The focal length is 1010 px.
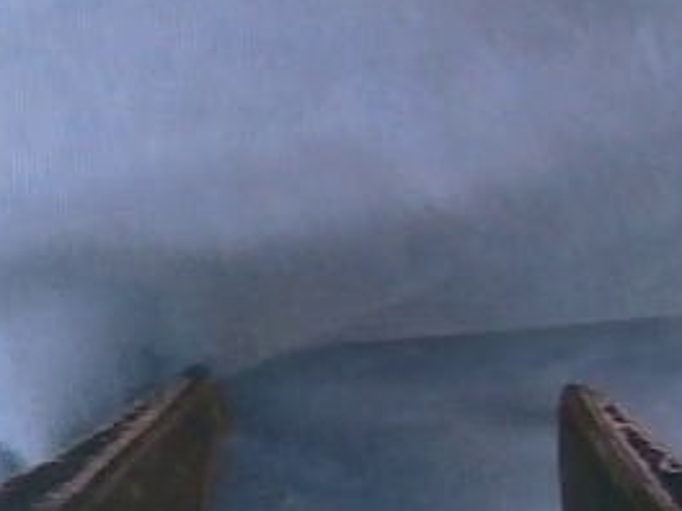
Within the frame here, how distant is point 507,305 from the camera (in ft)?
0.503

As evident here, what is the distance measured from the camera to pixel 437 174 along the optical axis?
0.147 meters

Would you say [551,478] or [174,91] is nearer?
[174,91]

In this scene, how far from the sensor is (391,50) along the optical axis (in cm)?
14.2

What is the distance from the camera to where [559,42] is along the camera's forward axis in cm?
14.4

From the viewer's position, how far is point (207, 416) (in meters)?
0.147

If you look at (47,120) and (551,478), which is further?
(551,478)

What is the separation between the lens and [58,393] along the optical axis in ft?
0.492

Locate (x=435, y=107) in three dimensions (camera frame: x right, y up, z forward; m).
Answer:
(0.014, 0.021, 0.145)

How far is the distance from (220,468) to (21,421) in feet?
0.097

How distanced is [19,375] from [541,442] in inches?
3.15

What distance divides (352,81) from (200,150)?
0.023 m

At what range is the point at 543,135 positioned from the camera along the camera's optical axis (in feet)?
0.483

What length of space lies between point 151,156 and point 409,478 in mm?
63

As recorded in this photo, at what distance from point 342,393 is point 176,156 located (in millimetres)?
43

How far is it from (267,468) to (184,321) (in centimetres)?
2.7

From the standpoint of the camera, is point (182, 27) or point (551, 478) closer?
point (182, 27)

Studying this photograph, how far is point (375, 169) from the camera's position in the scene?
0.146 meters

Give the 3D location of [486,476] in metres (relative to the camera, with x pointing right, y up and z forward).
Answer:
(0.024, -0.035, 0.160)

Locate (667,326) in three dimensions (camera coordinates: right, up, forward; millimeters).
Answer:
(52, -11, 157)

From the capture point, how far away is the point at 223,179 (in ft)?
0.474
